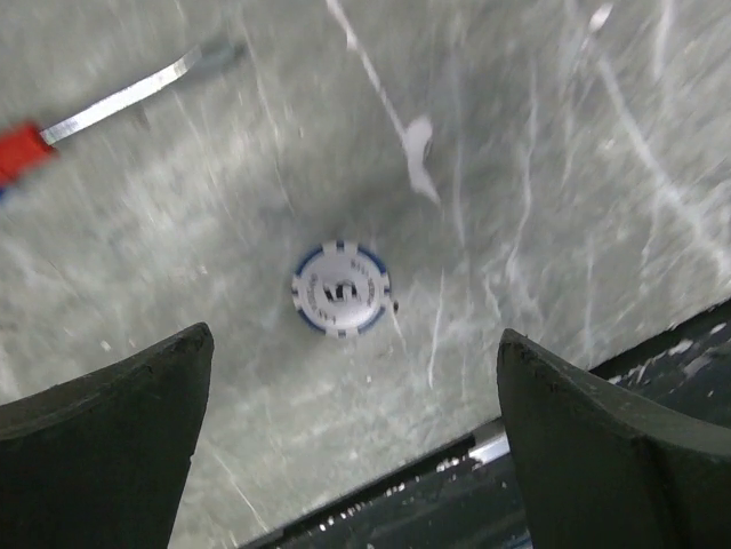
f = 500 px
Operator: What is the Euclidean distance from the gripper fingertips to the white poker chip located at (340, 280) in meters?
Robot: about 0.055 metres
